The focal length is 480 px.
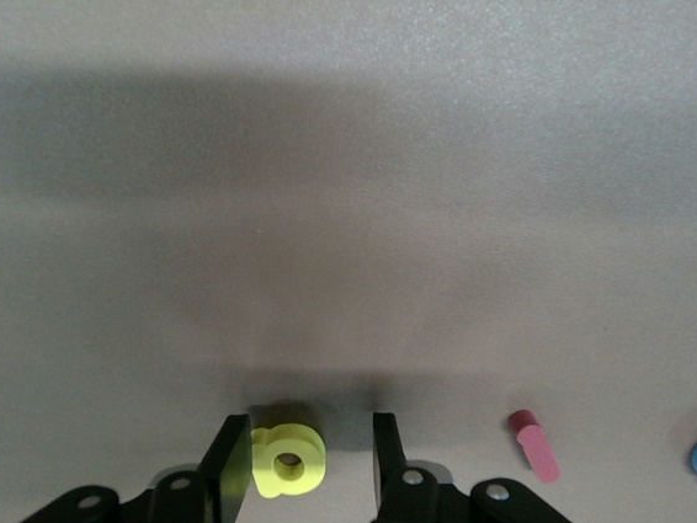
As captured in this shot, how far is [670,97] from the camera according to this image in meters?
0.130

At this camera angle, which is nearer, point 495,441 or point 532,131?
point 532,131

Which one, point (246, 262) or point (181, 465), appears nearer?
point (246, 262)

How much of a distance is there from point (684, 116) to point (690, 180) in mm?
19

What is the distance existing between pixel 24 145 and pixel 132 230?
1.37 inches

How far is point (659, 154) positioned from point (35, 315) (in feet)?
0.624

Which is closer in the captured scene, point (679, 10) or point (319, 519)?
point (679, 10)

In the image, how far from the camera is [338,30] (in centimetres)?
12.0

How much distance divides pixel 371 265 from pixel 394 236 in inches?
0.44

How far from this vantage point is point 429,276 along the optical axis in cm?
14.6

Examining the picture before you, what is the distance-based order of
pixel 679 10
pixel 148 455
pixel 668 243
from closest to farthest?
pixel 679 10 → pixel 668 243 → pixel 148 455

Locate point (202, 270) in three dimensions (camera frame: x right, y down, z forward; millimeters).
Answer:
(-43, 3, 141)

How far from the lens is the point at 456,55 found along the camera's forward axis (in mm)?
123

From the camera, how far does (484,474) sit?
17.6cm

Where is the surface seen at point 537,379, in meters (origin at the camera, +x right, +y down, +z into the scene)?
(0.064, 0.040, 0.162)

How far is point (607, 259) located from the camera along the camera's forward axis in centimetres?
14.7

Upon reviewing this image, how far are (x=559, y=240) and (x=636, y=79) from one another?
47 mm

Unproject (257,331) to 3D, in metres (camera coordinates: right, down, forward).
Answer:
(-0.028, 0.022, 0.150)

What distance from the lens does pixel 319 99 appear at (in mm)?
125

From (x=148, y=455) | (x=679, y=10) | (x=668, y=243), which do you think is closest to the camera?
(x=679, y=10)

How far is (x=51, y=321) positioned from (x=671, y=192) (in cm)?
19.0

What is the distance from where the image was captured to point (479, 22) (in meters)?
0.121

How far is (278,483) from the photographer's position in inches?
6.23
